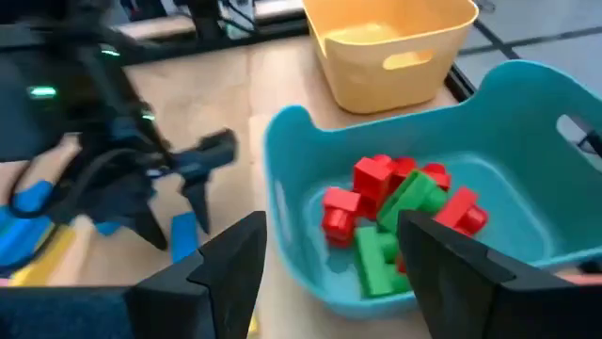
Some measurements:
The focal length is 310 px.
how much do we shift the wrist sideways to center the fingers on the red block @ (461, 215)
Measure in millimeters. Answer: right by 136
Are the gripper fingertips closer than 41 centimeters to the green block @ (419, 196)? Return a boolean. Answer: true
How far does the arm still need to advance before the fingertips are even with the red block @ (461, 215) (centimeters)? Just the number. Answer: 15.3
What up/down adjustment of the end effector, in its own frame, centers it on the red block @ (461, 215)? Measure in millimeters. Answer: down by 81
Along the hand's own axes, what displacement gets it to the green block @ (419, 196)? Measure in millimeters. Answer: right by 97; down by 65; forward by 160
